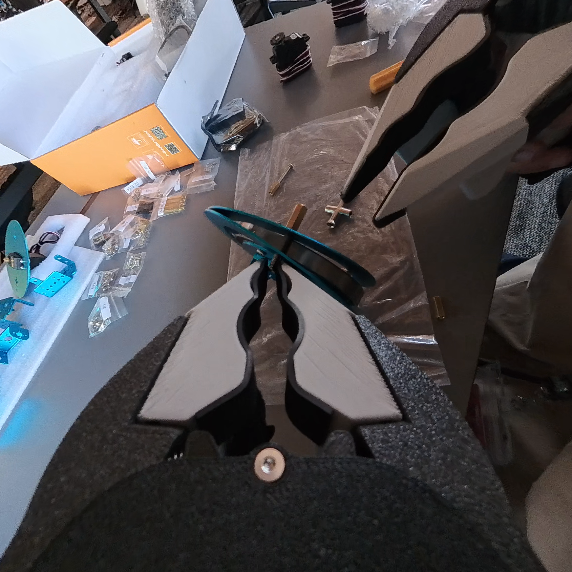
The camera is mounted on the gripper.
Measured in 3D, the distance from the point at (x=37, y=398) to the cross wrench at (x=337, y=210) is 16.0 inches.
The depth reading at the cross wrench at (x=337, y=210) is 10.1 inches.
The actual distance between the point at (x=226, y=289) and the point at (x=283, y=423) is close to 5.5 inches.
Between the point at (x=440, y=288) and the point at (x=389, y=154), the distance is 4.1 inches.
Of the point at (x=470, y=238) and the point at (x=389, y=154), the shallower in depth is the point at (x=389, y=154).
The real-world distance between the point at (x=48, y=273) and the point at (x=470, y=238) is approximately 20.6 inches.
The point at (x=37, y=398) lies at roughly 12.2 inches from the camera.
